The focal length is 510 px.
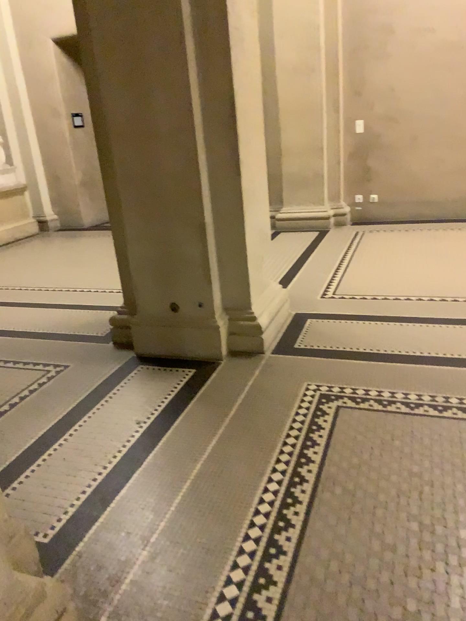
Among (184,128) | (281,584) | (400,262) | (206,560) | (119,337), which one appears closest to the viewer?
(281,584)

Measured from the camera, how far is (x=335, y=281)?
4.32 meters

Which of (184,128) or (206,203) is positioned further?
(206,203)

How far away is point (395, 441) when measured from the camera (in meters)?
2.21

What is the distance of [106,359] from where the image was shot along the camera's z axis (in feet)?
10.9

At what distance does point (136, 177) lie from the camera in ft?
9.71

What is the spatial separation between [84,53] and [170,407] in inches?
84.2

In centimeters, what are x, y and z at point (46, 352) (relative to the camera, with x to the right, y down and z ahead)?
(-128, 33, 354)

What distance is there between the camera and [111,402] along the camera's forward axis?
2.75 metres

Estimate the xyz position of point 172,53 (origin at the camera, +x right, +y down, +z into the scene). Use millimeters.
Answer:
(-306, -1287, 2641)

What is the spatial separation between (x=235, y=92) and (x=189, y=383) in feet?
5.46

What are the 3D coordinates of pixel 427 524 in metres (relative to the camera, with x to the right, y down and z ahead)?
(0.67, 0.76, 1.77)

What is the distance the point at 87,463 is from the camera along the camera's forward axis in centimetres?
226

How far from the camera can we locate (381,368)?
285 centimetres

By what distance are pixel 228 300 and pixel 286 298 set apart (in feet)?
2.24

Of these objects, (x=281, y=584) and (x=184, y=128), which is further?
(x=184, y=128)

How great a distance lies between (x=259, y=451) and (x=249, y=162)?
1685 millimetres

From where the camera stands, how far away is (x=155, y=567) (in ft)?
5.54

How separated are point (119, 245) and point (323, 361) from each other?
142 cm

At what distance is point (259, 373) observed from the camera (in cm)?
291

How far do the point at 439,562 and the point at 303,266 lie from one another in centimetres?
338

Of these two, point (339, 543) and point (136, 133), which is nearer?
point (339, 543)

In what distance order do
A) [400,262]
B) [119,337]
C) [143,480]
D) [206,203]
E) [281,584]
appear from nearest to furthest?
[281,584] → [143,480] → [206,203] → [119,337] → [400,262]
